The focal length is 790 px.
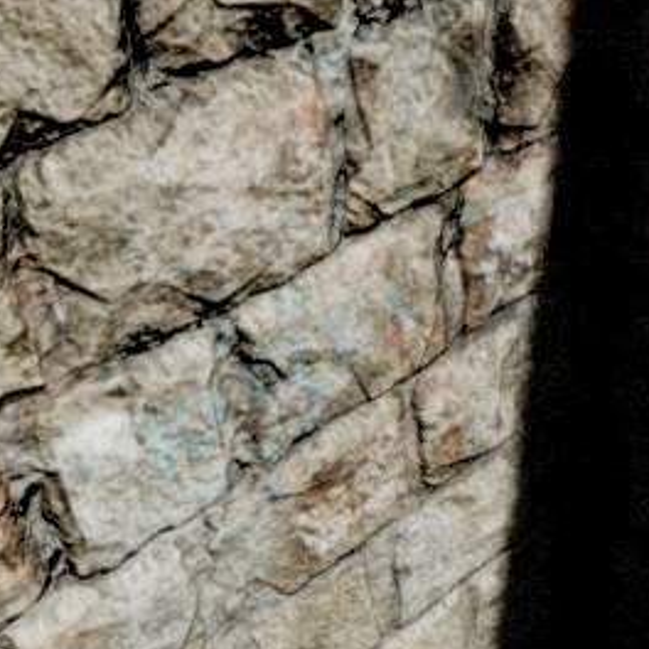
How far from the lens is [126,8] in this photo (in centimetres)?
106

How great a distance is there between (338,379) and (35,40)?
0.97 meters

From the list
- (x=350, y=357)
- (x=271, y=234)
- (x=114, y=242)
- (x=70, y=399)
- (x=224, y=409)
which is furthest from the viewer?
(x=350, y=357)

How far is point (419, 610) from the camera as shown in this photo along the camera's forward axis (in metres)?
2.37

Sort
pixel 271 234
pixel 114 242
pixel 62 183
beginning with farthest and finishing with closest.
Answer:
pixel 271 234
pixel 114 242
pixel 62 183

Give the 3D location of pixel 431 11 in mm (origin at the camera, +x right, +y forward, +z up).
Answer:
(197, 1418, 583)

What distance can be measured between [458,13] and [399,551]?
1353mm

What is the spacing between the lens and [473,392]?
2.06 metres

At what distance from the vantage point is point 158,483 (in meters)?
1.53

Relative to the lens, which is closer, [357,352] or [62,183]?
[62,183]

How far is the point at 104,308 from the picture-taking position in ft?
4.18

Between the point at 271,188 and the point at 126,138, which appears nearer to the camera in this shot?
the point at 126,138

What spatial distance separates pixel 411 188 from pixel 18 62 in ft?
2.79

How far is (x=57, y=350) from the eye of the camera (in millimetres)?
1256

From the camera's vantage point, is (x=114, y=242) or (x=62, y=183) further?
(x=114, y=242)

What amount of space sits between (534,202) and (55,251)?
45.4 inches

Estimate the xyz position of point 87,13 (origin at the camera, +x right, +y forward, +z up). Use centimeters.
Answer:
(-33, 102, 44)

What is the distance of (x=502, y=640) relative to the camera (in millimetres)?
2782

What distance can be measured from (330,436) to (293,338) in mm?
305

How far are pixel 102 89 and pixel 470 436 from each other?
55.0 inches

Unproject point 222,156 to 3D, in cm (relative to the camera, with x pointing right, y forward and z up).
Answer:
(-17, 128, 28)

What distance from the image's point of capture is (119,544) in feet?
5.06

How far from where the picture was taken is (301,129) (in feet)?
4.45
